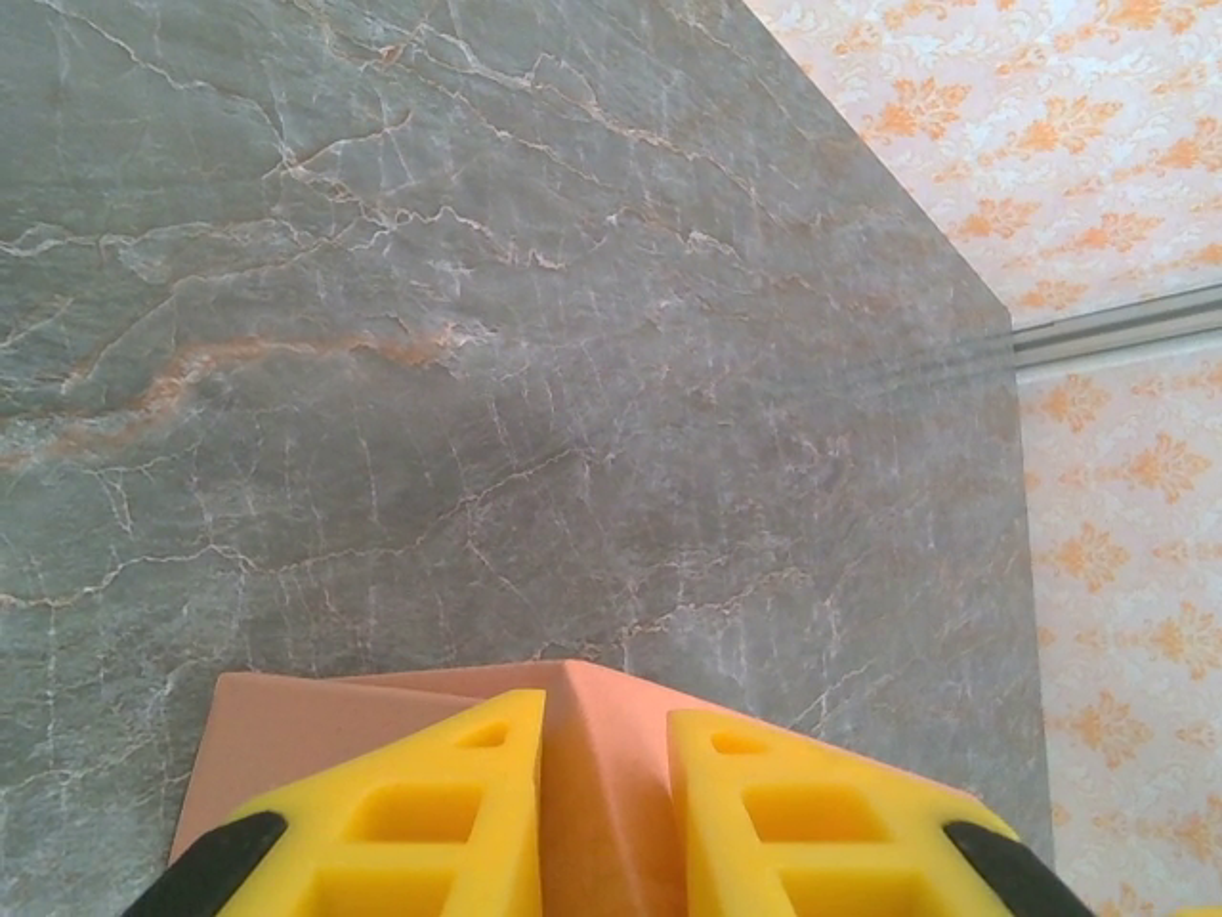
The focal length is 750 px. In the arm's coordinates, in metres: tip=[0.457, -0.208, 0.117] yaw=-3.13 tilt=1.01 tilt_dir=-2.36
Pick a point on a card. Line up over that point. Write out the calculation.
Card: pixel (602, 774)
Where the gripper would land: (611, 738)
Error right in the image ≈ -0.007 m
Error up in the image ≈ -0.002 m
Image right, in the arm's axes = (cos(yaw), sin(yaw)) = (cos(-3.13), sin(-3.13)) = (-1.000, -0.012)
Image up, in the arm's axes = (-sin(yaw), cos(yaw)) = (0.012, -1.000)
Move = error right × image right + error up × image up = -0.007 × (-1.000, -0.012) + (-0.002) × (0.012, -1.000) = (0.007, 0.002) m
New position = tip + move = (0.457, -0.208) + (0.007, 0.002) = (0.464, -0.206) m
Distance to move = √(0.007² + 0.002²) = 0.007 m
Already lined up (within 0.02 m)? 0.007 < 0.02, so yes
